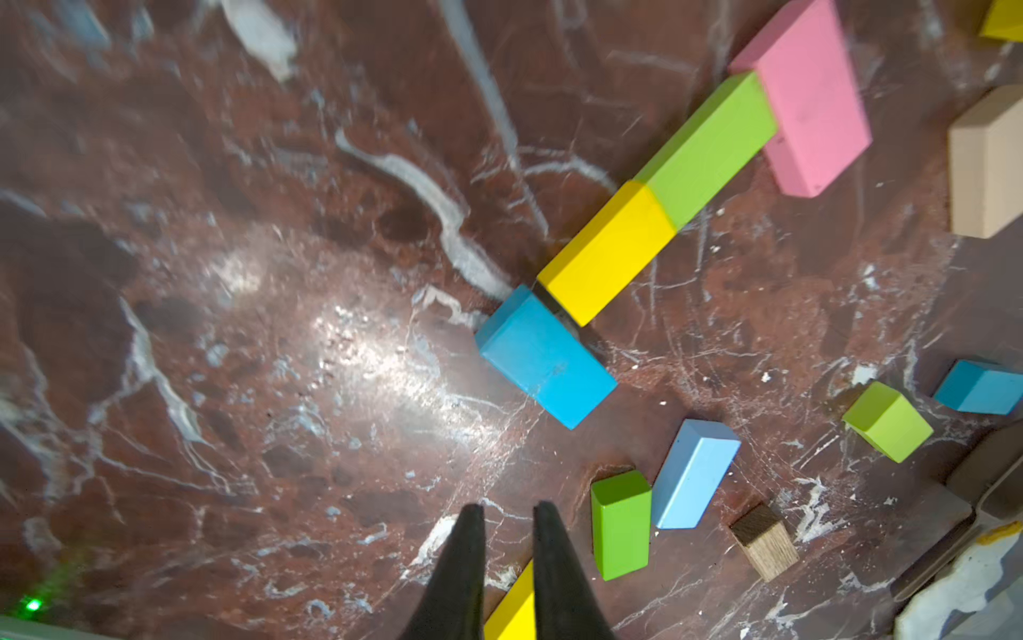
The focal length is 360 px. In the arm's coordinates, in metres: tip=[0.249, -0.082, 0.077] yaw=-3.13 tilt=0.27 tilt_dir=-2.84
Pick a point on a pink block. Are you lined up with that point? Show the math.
Pink block: at (797, 56)
Going straight down, the gripper lands at: (469, 380)
Offset right in the picture ≈ 0.116 m
Offset up in the picture ≈ 0.113 m
Picture right, in the arm's axes = (cos(yaw), sin(yaw)) = (cos(-3.13), sin(-3.13)) = (-1.000, -0.012)
Picture up, in the arm's axes = (-sin(yaw), cos(yaw)) = (0.012, -1.000)
Move = offset right × picture right + offset up × picture up = 0.116 × (-1.000, -0.012) + 0.113 × (0.012, -1.000) = (-0.115, -0.114) m
New position = tip + move = (0.249, -0.082) + (-0.115, -0.114) = (0.134, -0.196) m
Length of the move = √((-0.115)² + (-0.114)²) = 0.162 m
Lined up (within 0.02 m)? 0.162 ≥ 0.02, so no
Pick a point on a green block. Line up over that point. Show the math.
Green block: at (730, 127)
Going straight down, the gripper lands at: (469, 380)
Offset right in the picture ≈ 0.096 m
Offset up in the picture ≈ 0.093 m
Picture right, in the arm's axes = (cos(yaw), sin(yaw)) = (cos(-3.13), sin(-3.13)) = (-1.000, -0.012)
Picture up, in the arm's axes = (-sin(yaw), cos(yaw)) = (0.012, -1.000)
Move = offset right × picture right + offset up × picture up = 0.096 × (-1.000, -0.012) + 0.093 × (0.012, -1.000) = (-0.095, -0.094) m
New position = tip + move = (0.249, -0.082) + (-0.095, -0.094) = (0.154, -0.176) m
Length of the move = √((-0.095)² + (-0.094)²) = 0.134 m
Lined up already (within 0.02 m)? 0.134 ≥ 0.02, so no
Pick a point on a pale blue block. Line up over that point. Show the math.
Pale blue block: at (705, 447)
Going straight down, the gripper lands at: (469, 380)
Offset right in the picture ≈ 0.118 m
Offset up in the picture ≈ -0.047 m
Picture right, in the arm's axes = (cos(yaw), sin(yaw)) = (cos(-3.13), sin(-3.13)) = (-1.000, -0.012)
Picture up, in the arm's axes = (-sin(yaw), cos(yaw)) = (0.012, -1.000)
Move = offset right × picture right + offset up × picture up = 0.118 × (-1.000, -0.012) + (-0.047) × (0.012, -1.000) = (-0.119, 0.046) m
New position = tip + move = (0.249, -0.082) + (-0.119, 0.046) = (0.130, -0.036) m
Length of the move = √((-0.119)² + 0.046²) = 0.128 m
Lined up already (within 0.02 m)? 0.128 ≥ 0.02, so no
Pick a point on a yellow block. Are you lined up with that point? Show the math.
Yellow block: at (630, 230)
Going straight down, the gripper lands at: (469, 380)
Offset right in the picture ≈ 0.061 m
Offset up in the picture ≈ 0.060 m
Picture right, in the arm's axes = (cos(yaw), sin(yaw)) = (cos(-3.13), sin(-3.13)) = (-1.000, -0.012)
Picture up, in the arm's axes = (-sin(yaw), cos(yaw)) = (0.012, -1.000)
Move = offset right × picture right + offset up × picture up = 0.061 × (-1.000, -0.012) + 0.060 × (0.012, -1.000) = (-0.060, -0.061) m
New position = tip + move = (0.249, -0.082) + (-0.060, -0.061) = (0.189, -0.143) m
Length of the move = √((-0.060)² + (-0.061)²) = 0.086 m
Lined up (within 0.02 m)? 0.086 ≥ 0.02, so no
